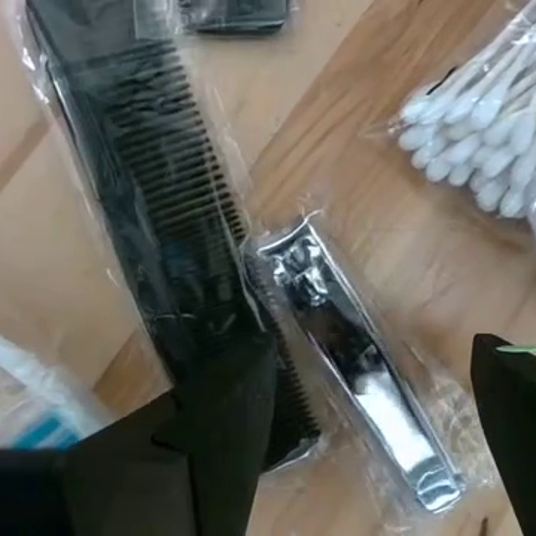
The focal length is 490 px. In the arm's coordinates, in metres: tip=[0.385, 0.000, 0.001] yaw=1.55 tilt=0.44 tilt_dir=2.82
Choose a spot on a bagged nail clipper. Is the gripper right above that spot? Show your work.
Bagged nail clipper: at (352, 365)
Where the gripper would land: (369, 349)
Error right in the image: about -0.004 m
Error up in the image: about -0.004 m
Image right, in the arm's axes = (cos(yaw), sin(yaw)) = (cos(1.55), sin(1.55)) = (0.021, 1.000)
Image up, in the arm's axes = (-sin(yaw), cos(yaw)) = (-1.000, 0.021)
Move = error right * image right + error up * image up = -0.004 * (0.021, 1.000) + (-0.004) * (-1.000, 0.021) = (0.004, -0.004) m
Target = tip + move = (0.385, 0.000) + (0.004, -0.004) = (0.389, -0.004) m
Distance to move = sqrt(0.004^2 + (-0.004)^2) = 0.006 m
Lined up (within 0.02 m)? 0.006 < 0.02, so yes
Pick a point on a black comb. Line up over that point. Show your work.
Black comb: at (174, 224)
Where the gripper would land: (369, 349)
Error right in the image: about -0.047 m
Error up in the image: about 0.030 m
Image right, in the arm's axes = (cos(yaw), sin(yaw)) = (cos(1.55), sin(1.55)) = (0.021, 1.000)
Image up, in the arm's axes = (-sin(yaw), cos(yaw)) = (-1.000, 0.021)
Move = error right * image right + error up * image up = -0.047 * (0.021, 1.000) + 0.030 * (-1.000, 0.021) = (-0.031, -0.046) m
Target = tip + move = (0.385, 0.000) + (-0.031, -0.046) = (0.354, -0.046) m
Distance to move = sqrt((-0.031)^2 + (-0.046)^2) = 0.055 m
Lined up already (within 0.02 m)? 0.055 >= 0.02, so no
